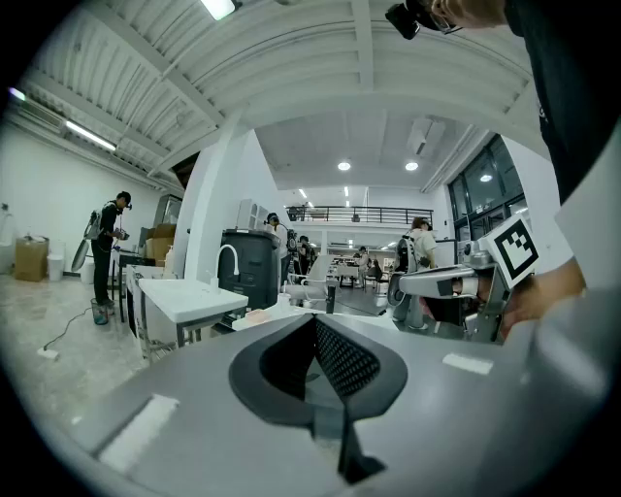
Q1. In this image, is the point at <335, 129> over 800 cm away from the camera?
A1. no

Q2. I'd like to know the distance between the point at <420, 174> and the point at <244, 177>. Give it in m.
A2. 6.829 m

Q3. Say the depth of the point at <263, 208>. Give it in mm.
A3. 3021 mm

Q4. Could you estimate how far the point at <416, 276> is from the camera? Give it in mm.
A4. 175 mm

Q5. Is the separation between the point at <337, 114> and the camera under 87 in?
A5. no

